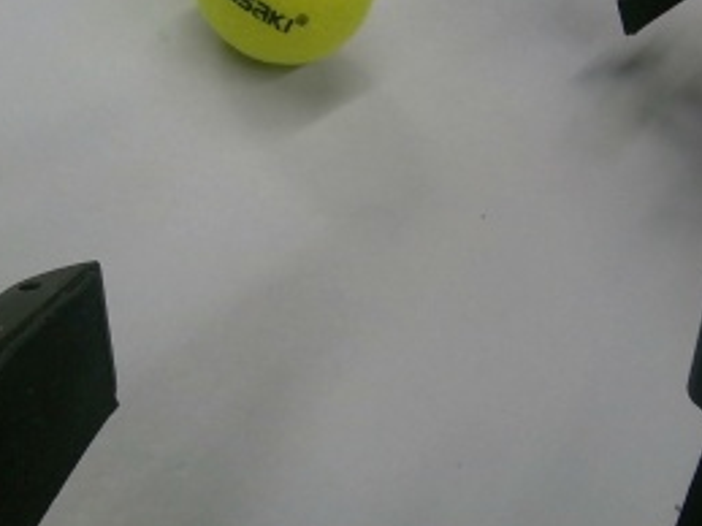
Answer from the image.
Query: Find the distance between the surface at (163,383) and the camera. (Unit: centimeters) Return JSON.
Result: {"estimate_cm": 16.0}
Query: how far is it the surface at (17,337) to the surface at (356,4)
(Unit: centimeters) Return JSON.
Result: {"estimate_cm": 16.6}
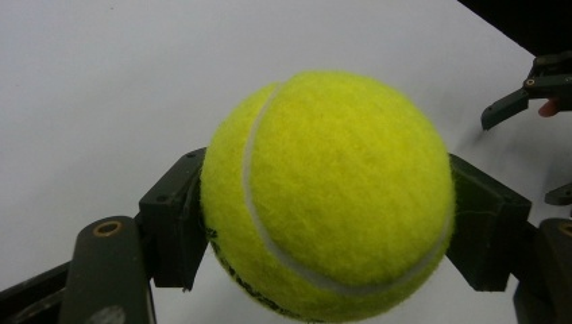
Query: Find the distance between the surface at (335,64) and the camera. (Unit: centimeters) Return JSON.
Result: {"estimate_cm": 29.4}
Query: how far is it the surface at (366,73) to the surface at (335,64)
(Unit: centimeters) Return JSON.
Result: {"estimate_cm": 3.4}
